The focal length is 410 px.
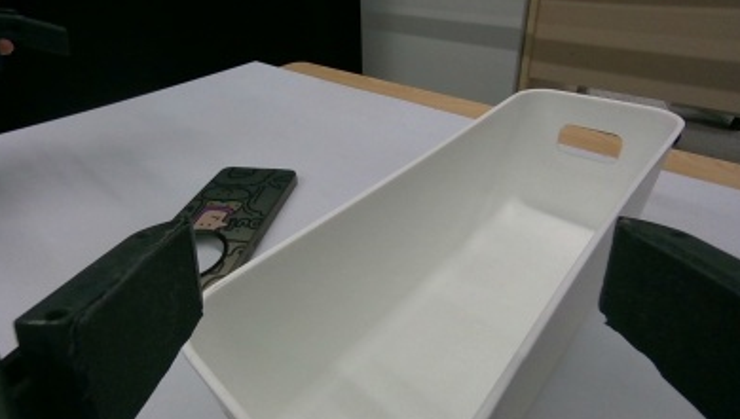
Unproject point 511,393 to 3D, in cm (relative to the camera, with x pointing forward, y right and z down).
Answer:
(12.5, 4.3, 5.6)

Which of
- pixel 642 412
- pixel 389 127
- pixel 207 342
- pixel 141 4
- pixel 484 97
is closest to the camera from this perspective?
pixel 207 342

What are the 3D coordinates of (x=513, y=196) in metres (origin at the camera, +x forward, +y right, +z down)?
(0.334, 0.115, -0.011)

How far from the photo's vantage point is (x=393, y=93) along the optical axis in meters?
0.61

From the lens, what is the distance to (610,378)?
21.3 centimetres

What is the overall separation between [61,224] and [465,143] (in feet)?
1.13

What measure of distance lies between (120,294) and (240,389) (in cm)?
12.7

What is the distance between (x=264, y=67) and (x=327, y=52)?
3.074 feet

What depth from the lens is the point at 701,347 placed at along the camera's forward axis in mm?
63

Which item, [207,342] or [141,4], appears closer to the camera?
[207,342]

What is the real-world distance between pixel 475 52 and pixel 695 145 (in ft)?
2.91

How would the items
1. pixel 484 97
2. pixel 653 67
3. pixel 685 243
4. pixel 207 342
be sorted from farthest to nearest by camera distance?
pixel 484 97
pixel 653 67
pixel 207 342
pixel 685 243

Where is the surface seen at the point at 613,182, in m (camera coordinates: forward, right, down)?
(0.287, 0.169, -0.018)

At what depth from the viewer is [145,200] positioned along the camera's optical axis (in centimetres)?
38.0

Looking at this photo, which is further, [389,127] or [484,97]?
[484,97]

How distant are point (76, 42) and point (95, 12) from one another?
0.09 m

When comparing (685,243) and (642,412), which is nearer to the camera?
(685,243)

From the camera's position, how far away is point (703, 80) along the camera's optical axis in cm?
117.0

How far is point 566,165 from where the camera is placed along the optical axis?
30.3 cm

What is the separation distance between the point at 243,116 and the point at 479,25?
124.8cm

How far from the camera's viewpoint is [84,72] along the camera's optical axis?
3.361 feet

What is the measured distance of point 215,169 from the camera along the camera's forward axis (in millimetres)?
422

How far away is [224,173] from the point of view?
0.39 metres
